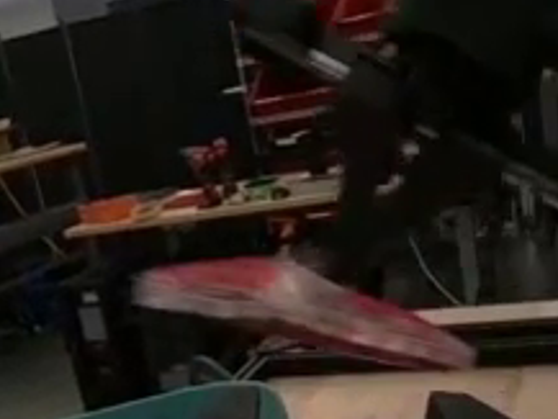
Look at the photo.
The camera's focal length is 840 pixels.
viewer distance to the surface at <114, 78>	4.6 m
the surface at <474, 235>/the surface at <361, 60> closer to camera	the surface at <361, 60>
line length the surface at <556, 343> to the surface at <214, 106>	3.7 m
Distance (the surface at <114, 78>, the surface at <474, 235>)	2.3 m
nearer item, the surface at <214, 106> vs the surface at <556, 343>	the surface at <556, 343>
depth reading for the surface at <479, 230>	3.3 m
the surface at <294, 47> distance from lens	0.3 m
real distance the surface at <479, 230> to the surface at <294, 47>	3.1 m
